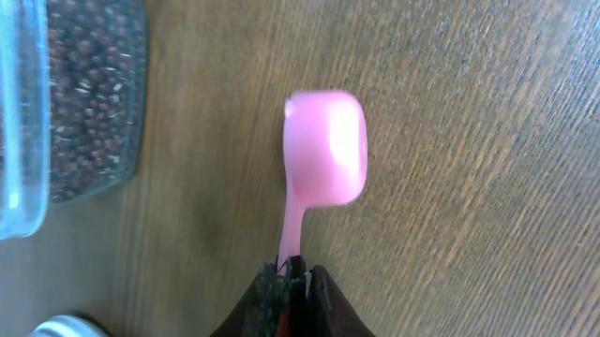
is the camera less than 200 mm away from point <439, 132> yes
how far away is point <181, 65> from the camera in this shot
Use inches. about 6.9 in
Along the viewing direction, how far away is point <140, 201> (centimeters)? about 21.5 cm
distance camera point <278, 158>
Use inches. about 6.2 in
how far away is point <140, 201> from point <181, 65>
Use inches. about 4.0 in
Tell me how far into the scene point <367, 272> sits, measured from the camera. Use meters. about 0.146 m
